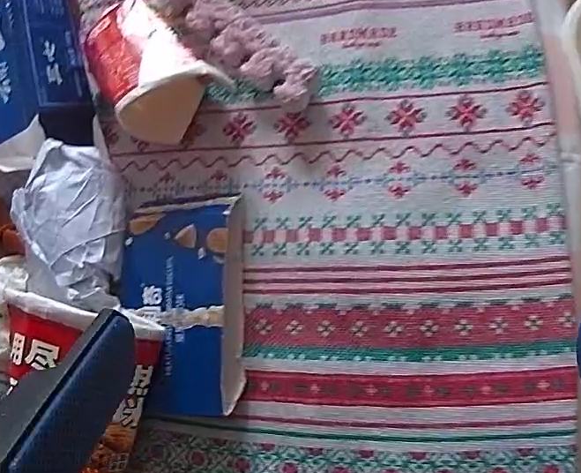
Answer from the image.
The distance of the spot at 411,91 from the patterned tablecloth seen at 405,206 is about 52 millimeters.
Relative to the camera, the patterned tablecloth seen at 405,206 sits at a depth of 217 millimeters.
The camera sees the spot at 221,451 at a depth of 220 millimeters.
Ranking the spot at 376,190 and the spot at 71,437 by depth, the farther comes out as the spot at 376,190.
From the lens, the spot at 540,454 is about 184 millimeters away.
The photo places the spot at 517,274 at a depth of 199 millimeters.
